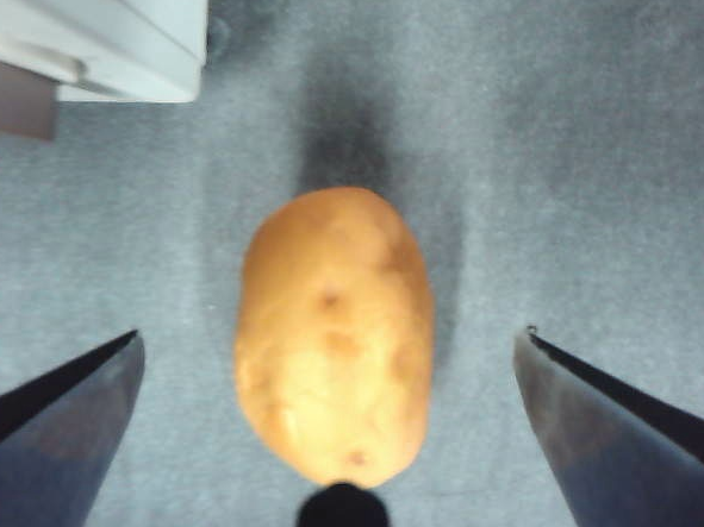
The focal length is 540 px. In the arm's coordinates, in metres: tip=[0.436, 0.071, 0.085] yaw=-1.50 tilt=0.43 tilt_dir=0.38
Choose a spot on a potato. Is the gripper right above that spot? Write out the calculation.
Potato: at (337, 332)
Going straight down, the gripper lands at: (342, 336)
Gap right in the image ≈ -0.001 m
Gap up in the image ≈ 0.001 m
Image right, in the arm's axes = (cos(yaw), sin(yaw)) = (cos(-1.50), sin(-1.50)) = (0.071, -0.997)
Image up, in the arm's axes = (-sin(yaw), cos(yaw)) = (0.997, 0.071)
Move = gap right · image right + gap up · image up = -0.001 · (0.071, -0.997) + 0.001 · (0.997, 0.071) = (0.001, 0.001) m
New position = tip + move = (0.436, 0.071) + (0.001, 0.001) = (0.437, 0.072) m
Distance to move = √(0.001² + 0.001²) = 0.001 m
Lined up (within 0.02 m)? 0.001 < 0.02, so yes
